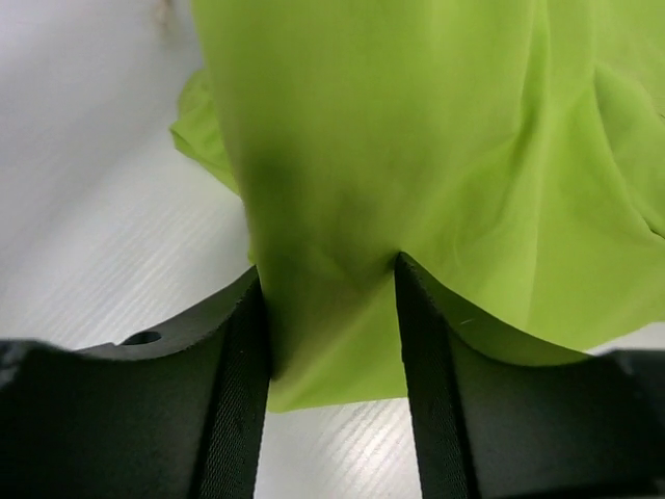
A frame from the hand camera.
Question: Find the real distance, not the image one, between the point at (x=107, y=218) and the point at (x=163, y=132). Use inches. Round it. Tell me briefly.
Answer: Roughly 2 in in a straight line.

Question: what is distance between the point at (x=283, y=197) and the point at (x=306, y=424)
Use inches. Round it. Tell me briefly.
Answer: About 5 in apart.

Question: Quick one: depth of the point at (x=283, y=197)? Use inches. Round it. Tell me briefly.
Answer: Approximately 6 in.

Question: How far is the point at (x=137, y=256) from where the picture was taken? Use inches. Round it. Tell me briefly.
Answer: Approximately 8 in.

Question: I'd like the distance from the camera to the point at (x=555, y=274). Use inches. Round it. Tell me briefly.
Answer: The point at (x=555, y=274) sits about 9 in away.

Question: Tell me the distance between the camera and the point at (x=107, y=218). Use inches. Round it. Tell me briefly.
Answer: Estimated at 8 in.

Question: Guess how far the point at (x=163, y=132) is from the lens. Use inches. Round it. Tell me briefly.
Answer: Its depth is about 8 in.

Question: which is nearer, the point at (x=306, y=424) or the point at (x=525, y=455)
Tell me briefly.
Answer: Should be the point at (x=525, y=455).

